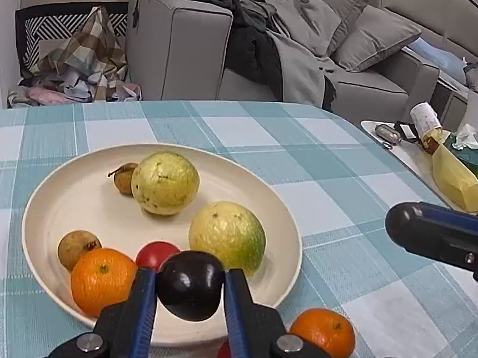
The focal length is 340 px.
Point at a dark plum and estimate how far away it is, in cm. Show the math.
Pixel: (189, 292)
Opposite edges: (182, 319), (195, 251)
Size in the image = √((195 − 182)² + (319 − 251)²) = 69 px
Actual size ≈ 2.5 cm
Depth = focal length × actual size / size in the image = 340 × 2.5 / 69 = 12.3 cm
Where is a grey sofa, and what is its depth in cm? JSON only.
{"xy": [361, 93], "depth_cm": 117.4}
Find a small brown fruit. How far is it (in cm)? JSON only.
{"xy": [123, 177], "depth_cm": 27.1}
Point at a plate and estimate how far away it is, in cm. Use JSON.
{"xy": [54, 196], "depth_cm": 25.1}
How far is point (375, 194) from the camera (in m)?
0.35
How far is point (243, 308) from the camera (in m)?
0.10
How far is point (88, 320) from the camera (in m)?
0.16
